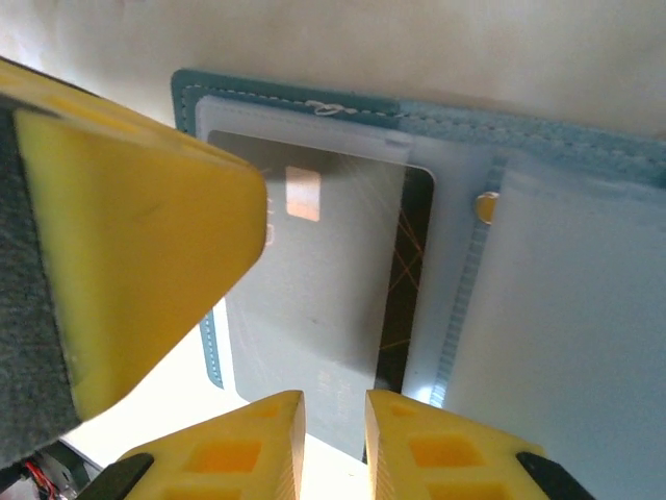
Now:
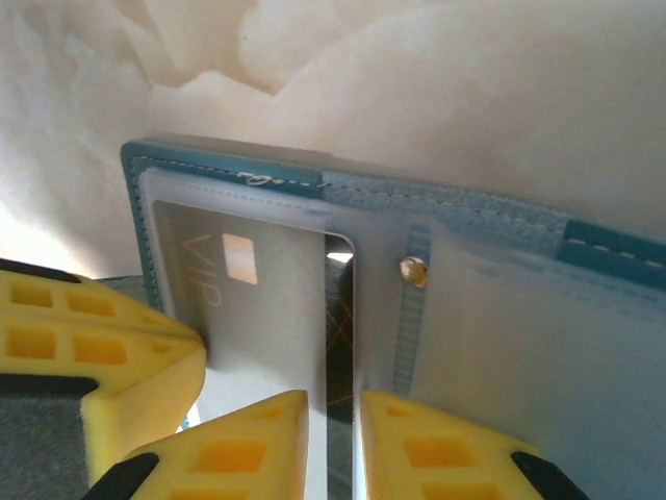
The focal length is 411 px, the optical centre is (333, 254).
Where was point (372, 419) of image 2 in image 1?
on the gripper
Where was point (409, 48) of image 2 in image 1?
out of view
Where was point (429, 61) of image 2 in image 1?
out of view
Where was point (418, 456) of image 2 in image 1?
on the gripper
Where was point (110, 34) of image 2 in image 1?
out of view
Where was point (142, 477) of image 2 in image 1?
on the gripper
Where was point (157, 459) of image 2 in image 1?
on the gripper
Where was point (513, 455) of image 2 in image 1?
on the gripper
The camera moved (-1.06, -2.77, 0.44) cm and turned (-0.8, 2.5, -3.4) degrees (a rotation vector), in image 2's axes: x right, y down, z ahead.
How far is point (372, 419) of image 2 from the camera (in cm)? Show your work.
In image 1: it moves with the camera, so can't triangulate
Depth ≈ 7.5 cm
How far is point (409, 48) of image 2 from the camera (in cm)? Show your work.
In image 1: out of view, so can't triangulate
Depth ≈ 6.4 cm
